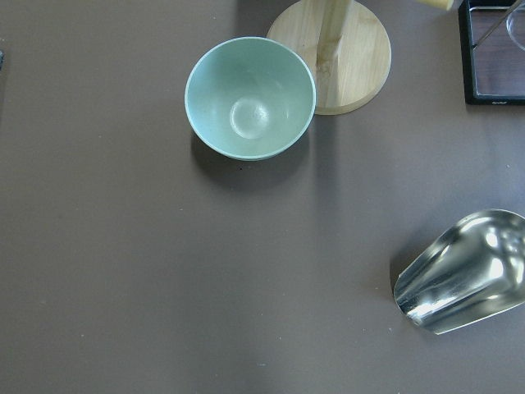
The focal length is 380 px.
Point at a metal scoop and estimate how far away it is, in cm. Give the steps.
Pixel: (465, 279)
Endpoints: (448, 229), (482, 319)
Apparent size = √((482 - 448)² + (319 - 229)²) = 96 px
Actual size ≈ 9.2 cm
Distance from the camera = focal length · actual size / apparent size = 380 · 9.2 / 96 = 36.4 cm
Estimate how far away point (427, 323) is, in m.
0.386
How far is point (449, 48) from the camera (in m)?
0.457
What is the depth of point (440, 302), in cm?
38.4
